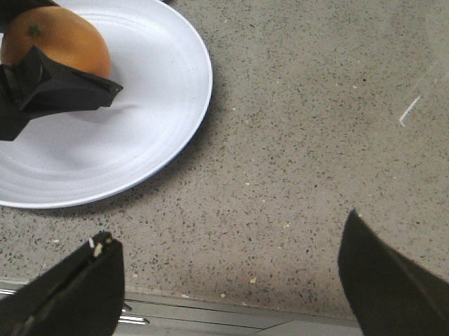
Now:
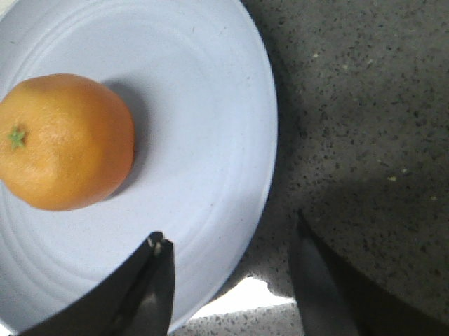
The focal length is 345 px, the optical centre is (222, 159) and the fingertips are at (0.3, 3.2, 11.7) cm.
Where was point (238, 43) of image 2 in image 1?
[196, 78]
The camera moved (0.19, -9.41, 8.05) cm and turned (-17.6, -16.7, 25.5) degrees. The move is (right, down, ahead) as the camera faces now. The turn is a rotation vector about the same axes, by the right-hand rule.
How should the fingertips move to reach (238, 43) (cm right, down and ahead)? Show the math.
Same point in image 1: (196, 78)
Lens distortion: small
Without the rotation = (196, 78) rotated by (17.6, 16.7, -25.5) degrees = (235, -45)
Disparity in y = -45 − 43 = -88 px
Pixels from centre = -45 − 159 = -204 px
Depth = (focal length × move down − pixels from centre × move ahead) ÷ disparity = (345 × (-9.41) − (-204) × 8.05) ÷ (-88) = (-3246.45 − (-1642.2)) ÷ (-88) = -1604.25 ÷ (-88) = 18.2 cm
Right of the camera = (x − centre x) × depth ÷ focal length = (238 − 222) × 18.2 ÷ 345 = 0.8 cm
Down from the camera = (y − centre y) × depth ÷ focal length = (43 − 159) × 18.2 ÷ 345 = -6.1 cm
From the fingertips = (right, down, depth) − fingertips = (0.8, -6.1, 18.2) − (0.3, 3.2, 11.7) = (0.5, -9.3, 6.5) cm
Is that point where the fingertips would close? no
